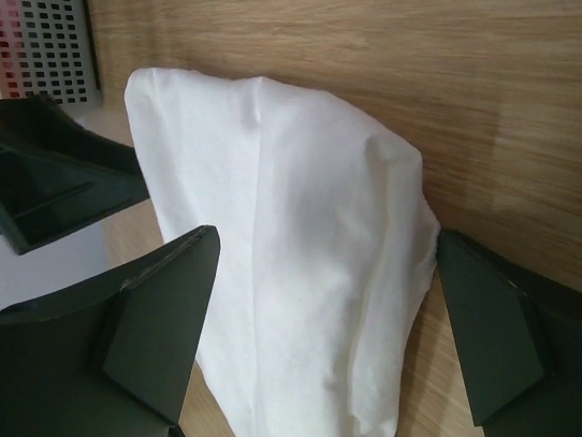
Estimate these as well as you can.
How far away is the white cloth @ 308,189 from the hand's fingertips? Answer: 18 millimetres.
